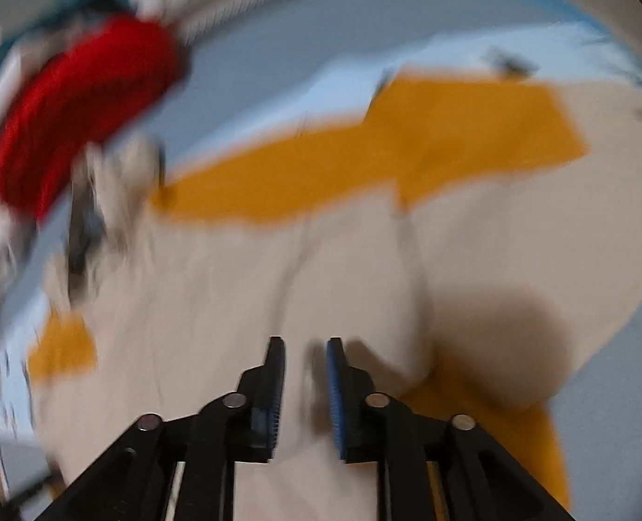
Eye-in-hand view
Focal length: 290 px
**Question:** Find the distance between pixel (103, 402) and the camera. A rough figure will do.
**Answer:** 19 centimeters.

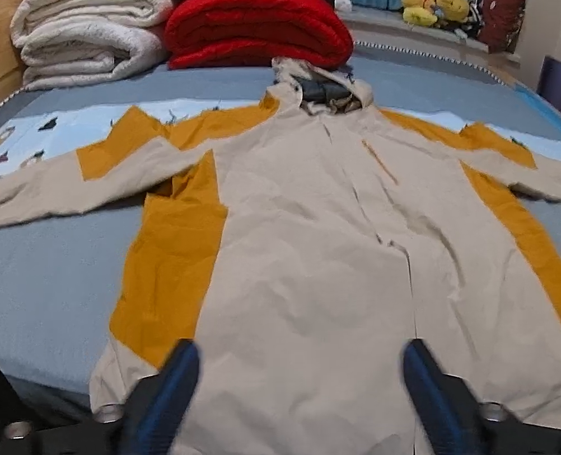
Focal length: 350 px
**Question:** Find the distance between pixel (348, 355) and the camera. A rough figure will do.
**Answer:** 29 centimeters.

